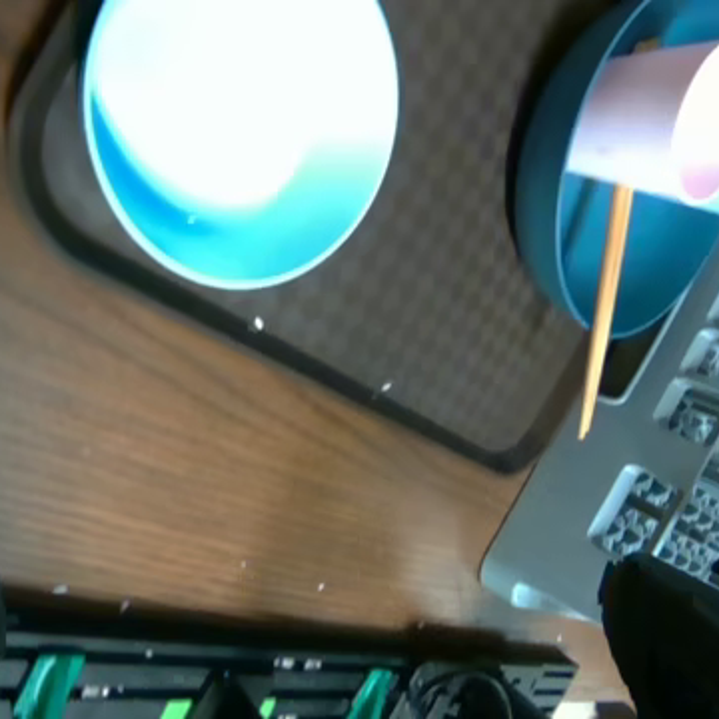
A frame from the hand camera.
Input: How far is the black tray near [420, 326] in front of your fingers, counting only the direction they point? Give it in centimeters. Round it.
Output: 27 centimeters
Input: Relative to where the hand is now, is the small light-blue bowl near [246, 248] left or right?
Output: Left
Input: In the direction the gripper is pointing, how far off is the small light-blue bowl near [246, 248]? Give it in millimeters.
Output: 177 millimeters
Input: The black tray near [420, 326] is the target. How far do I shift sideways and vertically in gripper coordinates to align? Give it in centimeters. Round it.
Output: 7 centimeters right; 7 centimeters down
